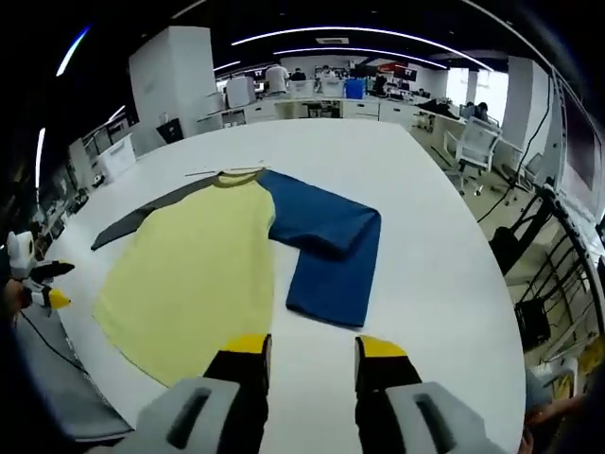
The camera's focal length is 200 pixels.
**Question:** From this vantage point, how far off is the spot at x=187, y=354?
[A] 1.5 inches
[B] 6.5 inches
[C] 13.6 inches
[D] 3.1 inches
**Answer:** B

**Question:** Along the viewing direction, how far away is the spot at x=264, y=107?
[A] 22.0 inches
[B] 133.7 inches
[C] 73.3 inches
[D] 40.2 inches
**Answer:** C

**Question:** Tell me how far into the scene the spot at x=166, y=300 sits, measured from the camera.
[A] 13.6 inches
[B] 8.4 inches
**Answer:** B

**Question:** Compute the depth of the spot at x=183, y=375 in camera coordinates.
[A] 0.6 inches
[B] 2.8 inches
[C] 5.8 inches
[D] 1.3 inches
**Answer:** C

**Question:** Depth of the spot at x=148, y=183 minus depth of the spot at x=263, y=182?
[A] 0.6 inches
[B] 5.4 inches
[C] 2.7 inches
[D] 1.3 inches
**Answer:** B

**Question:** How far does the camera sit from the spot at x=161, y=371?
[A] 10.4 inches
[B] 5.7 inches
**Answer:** B

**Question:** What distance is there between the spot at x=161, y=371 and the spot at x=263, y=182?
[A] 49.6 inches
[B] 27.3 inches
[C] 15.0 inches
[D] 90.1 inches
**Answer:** C

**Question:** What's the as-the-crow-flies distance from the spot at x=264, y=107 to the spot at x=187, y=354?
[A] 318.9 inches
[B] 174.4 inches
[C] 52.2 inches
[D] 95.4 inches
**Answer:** D

